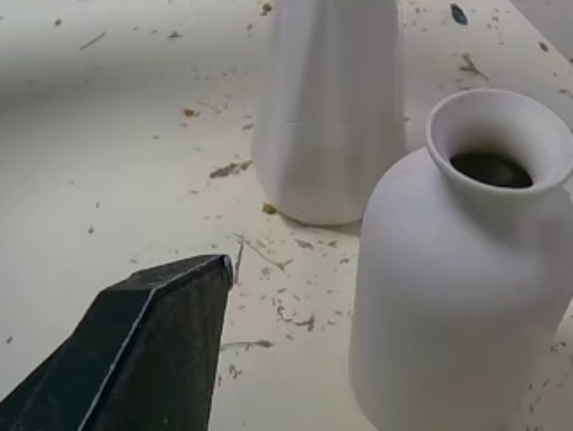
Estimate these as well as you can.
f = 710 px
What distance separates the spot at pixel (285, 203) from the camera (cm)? 34.8 cm
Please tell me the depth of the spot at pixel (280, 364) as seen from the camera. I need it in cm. 30.7 cm
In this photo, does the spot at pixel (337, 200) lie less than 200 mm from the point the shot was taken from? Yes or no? no
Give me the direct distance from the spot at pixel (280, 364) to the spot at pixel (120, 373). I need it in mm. 243 mm
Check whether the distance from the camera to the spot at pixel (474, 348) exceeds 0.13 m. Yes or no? yes
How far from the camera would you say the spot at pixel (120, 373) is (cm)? 6.9 cm
